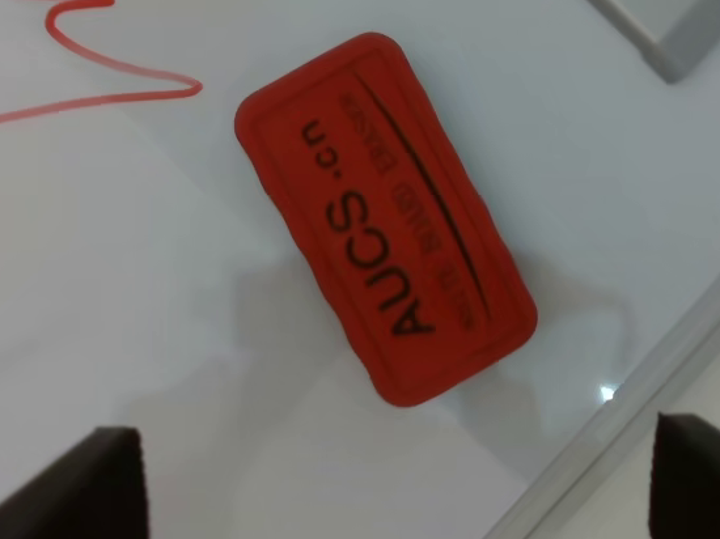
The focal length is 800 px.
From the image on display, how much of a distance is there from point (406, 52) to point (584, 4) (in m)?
0.06

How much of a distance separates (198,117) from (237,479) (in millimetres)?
121

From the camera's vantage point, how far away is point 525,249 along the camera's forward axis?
274 millimetres

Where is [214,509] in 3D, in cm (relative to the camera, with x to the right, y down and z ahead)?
(-4.9, 8.1, 27.1)

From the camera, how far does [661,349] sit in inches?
11.12

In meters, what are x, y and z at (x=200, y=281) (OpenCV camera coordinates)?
(-0.052, 0.004, 0.263)

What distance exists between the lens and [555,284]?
0.907 feet

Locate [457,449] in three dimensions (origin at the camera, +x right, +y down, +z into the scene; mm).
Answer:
(34, 63, 280)

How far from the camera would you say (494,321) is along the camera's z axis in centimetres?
25.8

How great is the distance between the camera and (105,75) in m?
0.25

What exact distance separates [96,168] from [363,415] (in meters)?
0.12

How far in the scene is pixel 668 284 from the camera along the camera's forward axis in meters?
0.28

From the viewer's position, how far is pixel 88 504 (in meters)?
0.10

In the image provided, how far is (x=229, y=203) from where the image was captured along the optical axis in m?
0.26

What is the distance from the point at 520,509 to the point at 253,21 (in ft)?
0.62

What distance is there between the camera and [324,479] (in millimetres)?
275

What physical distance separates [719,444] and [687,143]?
0.20m

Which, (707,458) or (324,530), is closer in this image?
(707,458)

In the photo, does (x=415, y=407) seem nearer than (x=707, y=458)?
No

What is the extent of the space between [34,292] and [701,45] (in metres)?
0.24

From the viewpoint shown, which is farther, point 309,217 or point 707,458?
point 309,217
